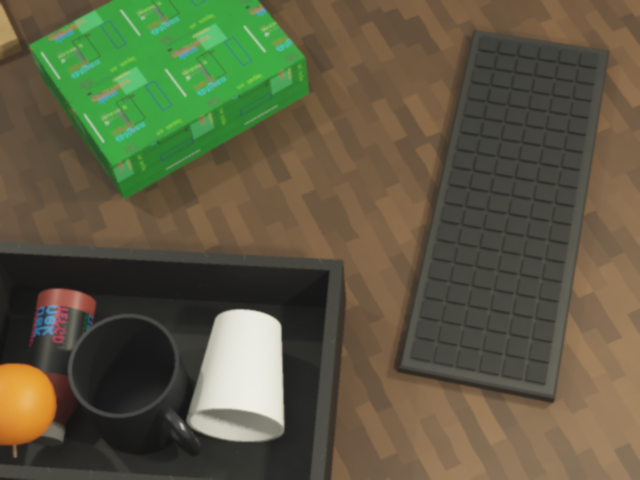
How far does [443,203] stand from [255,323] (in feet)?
0.71

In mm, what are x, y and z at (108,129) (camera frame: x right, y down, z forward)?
(-188, -98, 1100)

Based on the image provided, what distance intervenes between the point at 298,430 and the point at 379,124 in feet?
1.01

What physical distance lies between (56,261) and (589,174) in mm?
472

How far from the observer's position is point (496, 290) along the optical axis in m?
1.05

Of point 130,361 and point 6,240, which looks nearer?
point 130,361

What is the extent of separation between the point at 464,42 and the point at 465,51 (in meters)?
0.01

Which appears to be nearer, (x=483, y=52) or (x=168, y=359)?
(x=168, y=359)

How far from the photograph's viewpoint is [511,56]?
1.17 meters

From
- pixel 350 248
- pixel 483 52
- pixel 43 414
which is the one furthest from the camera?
pixel 483 52

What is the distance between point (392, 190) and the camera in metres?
1.12

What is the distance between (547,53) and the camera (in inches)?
45.85

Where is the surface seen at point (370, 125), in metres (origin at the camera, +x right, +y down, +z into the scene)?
(0.047, -0.107, 1.157)

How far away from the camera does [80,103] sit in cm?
111.5

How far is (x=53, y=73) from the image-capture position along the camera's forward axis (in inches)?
44.59

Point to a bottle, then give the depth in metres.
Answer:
[56,349], 1.006 metres

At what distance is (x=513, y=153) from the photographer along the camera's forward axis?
3.655 feet

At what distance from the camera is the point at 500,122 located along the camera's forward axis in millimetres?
1134

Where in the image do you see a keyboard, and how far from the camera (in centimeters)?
(508, 218), 108.6 centimeters
